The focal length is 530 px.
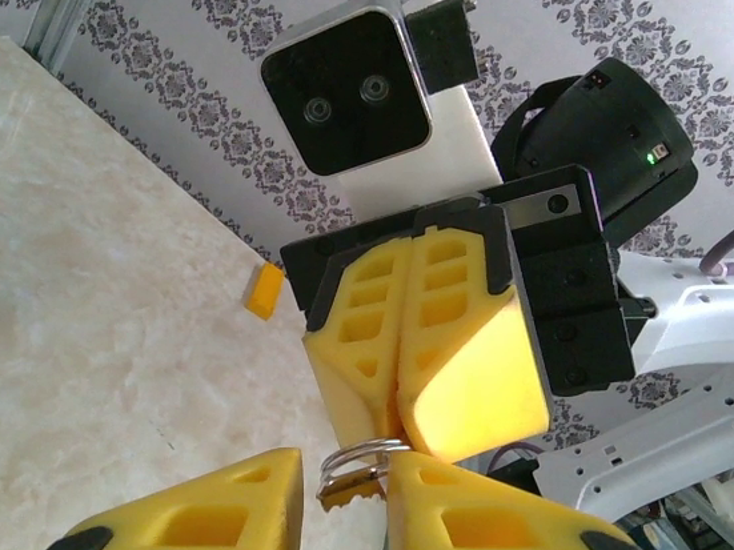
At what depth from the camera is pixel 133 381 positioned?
0.427 m

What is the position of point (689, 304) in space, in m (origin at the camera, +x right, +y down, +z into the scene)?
(0.174, 0.016, 0.290)

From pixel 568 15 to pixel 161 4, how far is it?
504 mm

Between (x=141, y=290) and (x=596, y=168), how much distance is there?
430mm

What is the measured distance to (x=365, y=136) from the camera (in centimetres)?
15.9

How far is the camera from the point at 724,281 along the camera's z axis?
31.0cm

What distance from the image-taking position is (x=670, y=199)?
232mm

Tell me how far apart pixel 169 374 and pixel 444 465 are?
0.424 metres

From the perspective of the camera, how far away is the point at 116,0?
0.684 m

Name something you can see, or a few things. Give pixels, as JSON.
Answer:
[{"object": "key ring", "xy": [363, 461]}]

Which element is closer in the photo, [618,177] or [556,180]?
[556,180]

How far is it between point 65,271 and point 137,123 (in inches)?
14.14

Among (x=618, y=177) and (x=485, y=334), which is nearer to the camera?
(x=485, y=334)

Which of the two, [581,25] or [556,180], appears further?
[581,25]

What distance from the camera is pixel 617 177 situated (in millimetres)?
218

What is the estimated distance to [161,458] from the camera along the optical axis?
39.7cm

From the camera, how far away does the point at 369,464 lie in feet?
0.333

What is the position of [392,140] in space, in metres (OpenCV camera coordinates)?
(0.007, -0.040, 0.159)
